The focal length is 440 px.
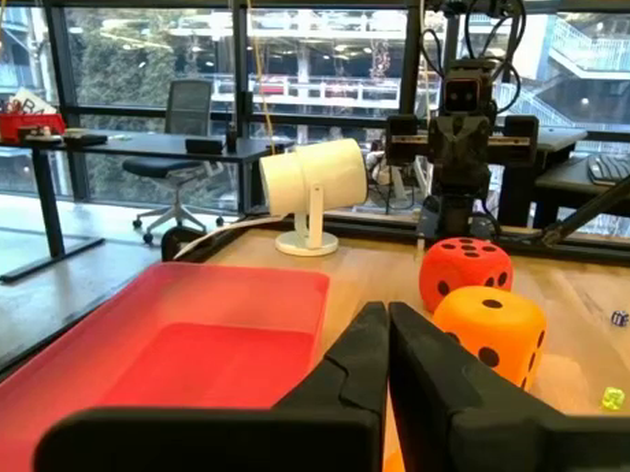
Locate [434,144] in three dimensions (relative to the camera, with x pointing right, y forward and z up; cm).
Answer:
(16.5, 60.1, 12.6)

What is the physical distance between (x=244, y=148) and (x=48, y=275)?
4.292ft

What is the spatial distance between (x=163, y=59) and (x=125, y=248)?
54.00 inches

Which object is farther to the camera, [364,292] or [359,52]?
[359,52]

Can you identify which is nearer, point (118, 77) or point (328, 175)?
point (328, 175)

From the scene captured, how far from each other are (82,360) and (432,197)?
1.943 ft

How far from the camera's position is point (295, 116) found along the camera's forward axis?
3105 mm

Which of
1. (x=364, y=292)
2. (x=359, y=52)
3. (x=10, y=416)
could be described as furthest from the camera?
(x=359, y=52)

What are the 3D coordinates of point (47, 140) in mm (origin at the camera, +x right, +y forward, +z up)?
(-1210, 2072, 434)

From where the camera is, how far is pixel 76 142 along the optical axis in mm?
2054

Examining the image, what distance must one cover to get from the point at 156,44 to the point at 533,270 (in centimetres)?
316.8

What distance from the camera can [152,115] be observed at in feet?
10.720

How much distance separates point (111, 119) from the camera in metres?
3.341

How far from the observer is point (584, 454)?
0.113 feet

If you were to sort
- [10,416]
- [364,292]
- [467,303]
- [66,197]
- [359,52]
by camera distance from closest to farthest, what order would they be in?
[10,416] → [467,303] → [364,292] → [359,52] → [66,197]

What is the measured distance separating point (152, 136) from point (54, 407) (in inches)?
83.52

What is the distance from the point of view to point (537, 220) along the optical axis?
1.047 m

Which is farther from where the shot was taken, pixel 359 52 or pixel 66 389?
pixel 359 52

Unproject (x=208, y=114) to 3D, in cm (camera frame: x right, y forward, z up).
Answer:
(-65.3, 279.9, 75.5)

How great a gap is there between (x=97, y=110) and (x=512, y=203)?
3.186 metres

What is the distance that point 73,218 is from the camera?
3.266 m

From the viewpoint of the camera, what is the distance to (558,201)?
1.000m

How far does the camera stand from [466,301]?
0.404 m
